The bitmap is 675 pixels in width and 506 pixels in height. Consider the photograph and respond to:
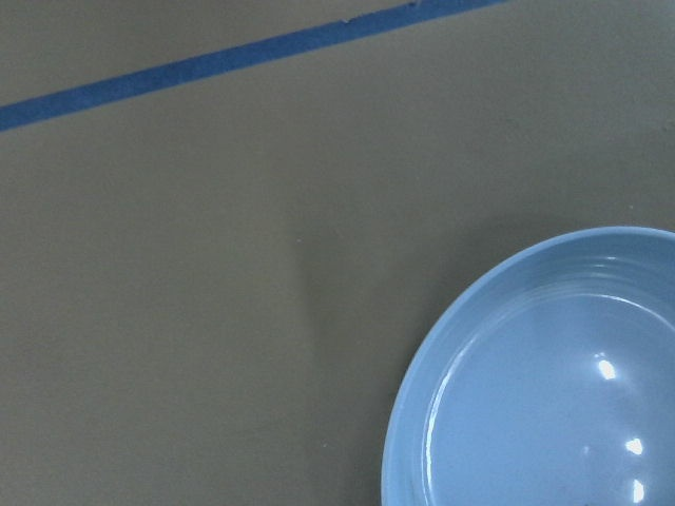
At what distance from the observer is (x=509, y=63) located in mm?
219

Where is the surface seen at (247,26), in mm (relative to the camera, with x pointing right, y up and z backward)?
(-38, 96, -205)

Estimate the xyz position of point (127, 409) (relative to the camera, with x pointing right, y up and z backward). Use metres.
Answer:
(-0.085, -0.062, -0.197)

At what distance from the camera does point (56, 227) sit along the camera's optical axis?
19.4 cm

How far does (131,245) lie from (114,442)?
7.9 centimetres

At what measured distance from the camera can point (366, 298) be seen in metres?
0.210

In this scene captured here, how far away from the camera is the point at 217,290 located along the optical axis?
20.2cm

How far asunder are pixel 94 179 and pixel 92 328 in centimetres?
6.0

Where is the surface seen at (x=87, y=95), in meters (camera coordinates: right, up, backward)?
(-0.101, 0.064, -0.196)

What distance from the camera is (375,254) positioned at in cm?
21.0

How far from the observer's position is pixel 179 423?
19.9 cm

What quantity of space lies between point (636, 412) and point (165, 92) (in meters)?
0.241

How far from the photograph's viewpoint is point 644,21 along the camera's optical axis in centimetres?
22.8

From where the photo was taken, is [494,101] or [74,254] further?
[494,101]

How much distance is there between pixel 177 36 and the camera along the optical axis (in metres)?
0.201

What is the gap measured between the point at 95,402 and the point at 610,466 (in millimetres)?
217

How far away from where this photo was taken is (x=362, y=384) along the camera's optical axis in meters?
0.209

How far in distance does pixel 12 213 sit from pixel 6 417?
80 mm

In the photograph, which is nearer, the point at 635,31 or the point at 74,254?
the point at 74,254

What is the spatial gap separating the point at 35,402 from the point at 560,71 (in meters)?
0.263
